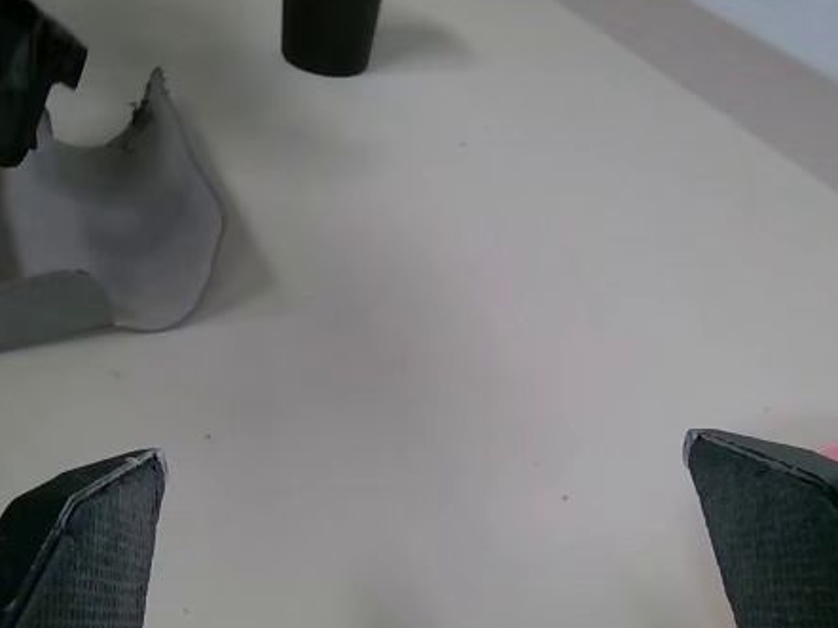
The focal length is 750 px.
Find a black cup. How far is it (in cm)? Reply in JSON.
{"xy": [330, 10], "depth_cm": 45.8}
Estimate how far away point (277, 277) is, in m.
0.332
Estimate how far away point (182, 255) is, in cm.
33.0
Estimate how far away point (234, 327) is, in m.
0.305
